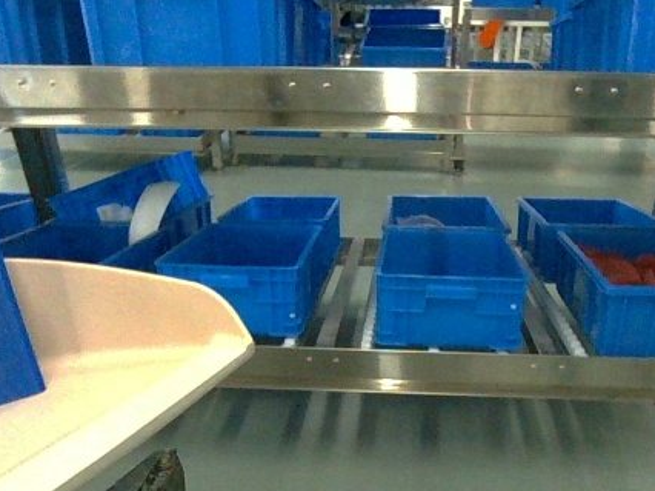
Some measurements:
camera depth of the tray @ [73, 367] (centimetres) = 29.5
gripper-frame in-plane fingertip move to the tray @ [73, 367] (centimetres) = left 15.6, then down 9.4
